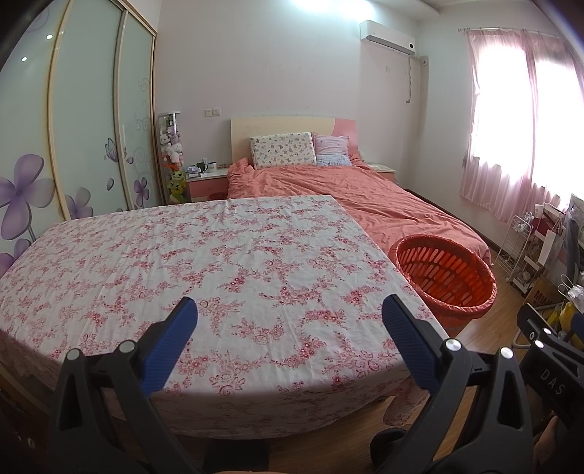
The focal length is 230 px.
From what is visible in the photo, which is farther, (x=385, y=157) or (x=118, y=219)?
(x=385, y=157)

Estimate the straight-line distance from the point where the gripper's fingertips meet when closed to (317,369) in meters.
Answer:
0.152

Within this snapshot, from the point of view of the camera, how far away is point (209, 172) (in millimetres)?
2181

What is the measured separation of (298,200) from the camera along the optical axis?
0.685 m

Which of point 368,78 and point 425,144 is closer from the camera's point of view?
point 368,78

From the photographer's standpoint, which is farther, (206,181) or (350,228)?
(206,181)

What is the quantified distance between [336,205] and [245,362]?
533 millimetres

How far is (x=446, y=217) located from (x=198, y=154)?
2.452 meters

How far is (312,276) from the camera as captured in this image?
374 mm

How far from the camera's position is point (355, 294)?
0.336 m

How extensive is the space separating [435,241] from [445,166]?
2674mm

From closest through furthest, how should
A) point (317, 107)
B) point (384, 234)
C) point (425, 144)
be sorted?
point (384, 234) → point (317, 107) → point (425, 144)

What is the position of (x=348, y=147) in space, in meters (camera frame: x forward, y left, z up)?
(2.485, -0.694, 1.096)

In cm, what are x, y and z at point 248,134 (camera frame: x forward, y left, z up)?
(220.5, 45.3, 111.2)

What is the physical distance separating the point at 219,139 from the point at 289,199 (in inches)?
78.05

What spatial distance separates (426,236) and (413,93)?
10.358 feet

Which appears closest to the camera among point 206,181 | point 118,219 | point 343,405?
point 343,405

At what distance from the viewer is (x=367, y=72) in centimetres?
216.3

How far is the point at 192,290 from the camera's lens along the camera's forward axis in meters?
0.333

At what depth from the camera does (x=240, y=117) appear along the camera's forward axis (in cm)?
212.7

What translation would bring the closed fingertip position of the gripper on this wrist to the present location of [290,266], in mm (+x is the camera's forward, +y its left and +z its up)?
(268, 0, -15)

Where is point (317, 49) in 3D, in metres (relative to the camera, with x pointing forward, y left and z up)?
(1.923, -0.318, 2.220)

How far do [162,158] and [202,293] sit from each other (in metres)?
2.379

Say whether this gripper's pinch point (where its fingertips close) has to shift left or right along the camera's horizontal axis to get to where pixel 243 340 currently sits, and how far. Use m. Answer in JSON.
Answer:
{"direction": "left", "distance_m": 0.060}

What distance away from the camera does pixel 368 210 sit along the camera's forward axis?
132.2 centimetres

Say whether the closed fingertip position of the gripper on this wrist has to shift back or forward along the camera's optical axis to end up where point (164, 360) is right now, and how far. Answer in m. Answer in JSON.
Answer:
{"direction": "back", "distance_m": 0.060}

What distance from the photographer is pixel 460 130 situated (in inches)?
77.58
